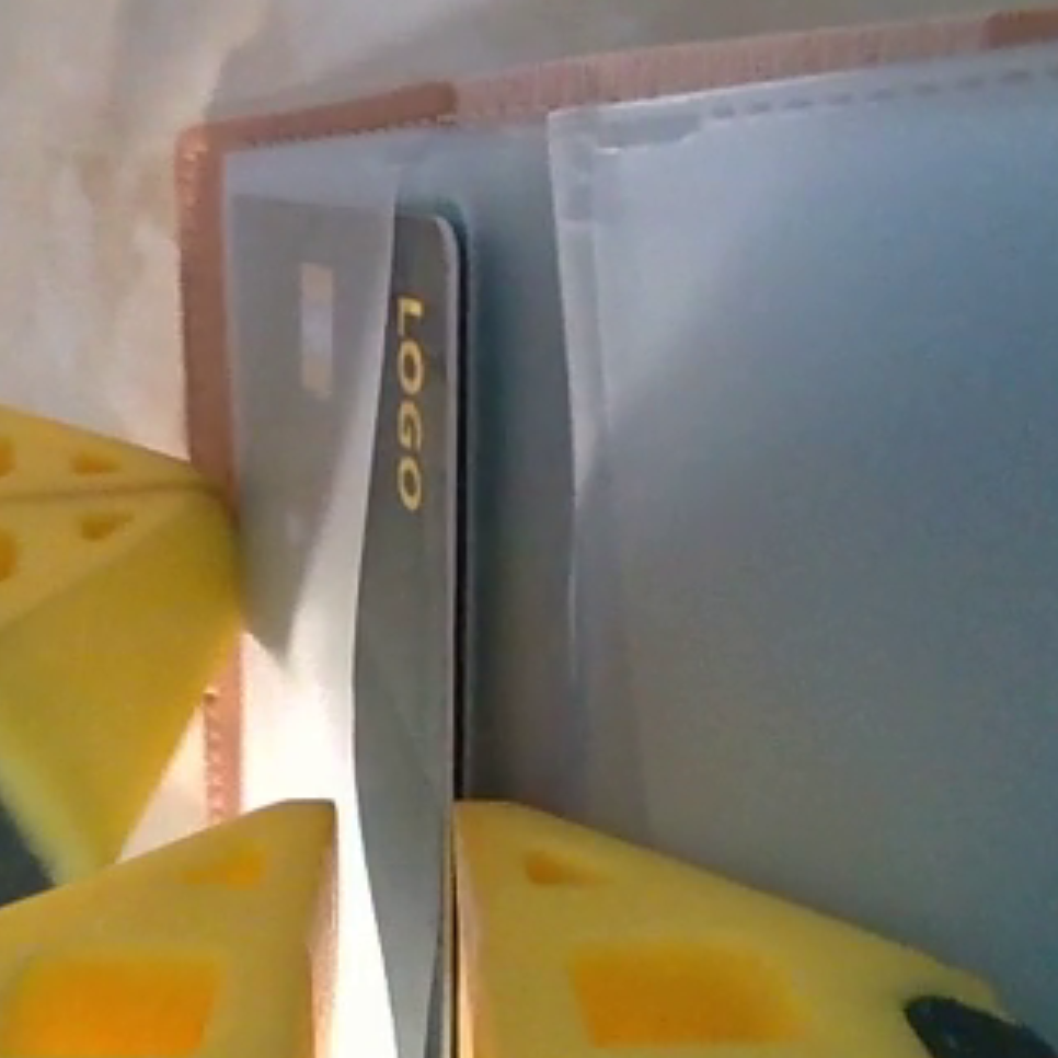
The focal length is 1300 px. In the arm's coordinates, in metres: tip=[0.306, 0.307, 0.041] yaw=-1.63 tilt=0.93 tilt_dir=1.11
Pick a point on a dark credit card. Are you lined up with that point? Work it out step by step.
Dark credit card: pixel (422, 464)
Where the gripper would land if lowered straight down: (577, 790)
Gap right in the picture ≈ -0.019 m
Gap up in the picture ≈ 0.025 m
Picture right, in the arm's axes = (cos(yaw), sin(yaw)) = (cos(-1.63), sin(-1.63)) = (-0.059, -0.998)
Picture up, in the arm's axes = (-sin(yaw), cos(yaw)) = (0.998, -0.059)
Move = gap right × picture right + gap up × picture up = -0.019 × (-0.059, -0.998) + 0.025 × (0.998, -0.059) = (0.026, 0.017) m
Target = tip + move = (0.306, 0.307) + (0.026, 0.017) = (0.332, 0.324) m
Length of the move = √(0.026² + 0.017²) = 0.031 m
Lined up (within 0.02 m)? 0.031 ≥ 0.02, so no
